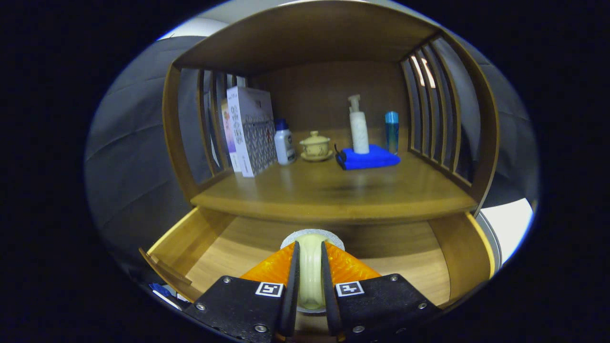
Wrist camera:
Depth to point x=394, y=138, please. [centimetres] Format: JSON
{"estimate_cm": 34.6}

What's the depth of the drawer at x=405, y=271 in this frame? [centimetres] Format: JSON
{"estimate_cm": 17.1}

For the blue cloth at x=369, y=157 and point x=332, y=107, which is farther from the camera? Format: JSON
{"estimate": "point x=332, y=107"}

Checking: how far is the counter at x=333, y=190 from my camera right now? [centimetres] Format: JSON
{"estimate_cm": 24.9}

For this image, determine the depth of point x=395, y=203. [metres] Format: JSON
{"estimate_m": 0.189}

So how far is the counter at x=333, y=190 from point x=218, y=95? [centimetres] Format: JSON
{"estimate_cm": 40.6}

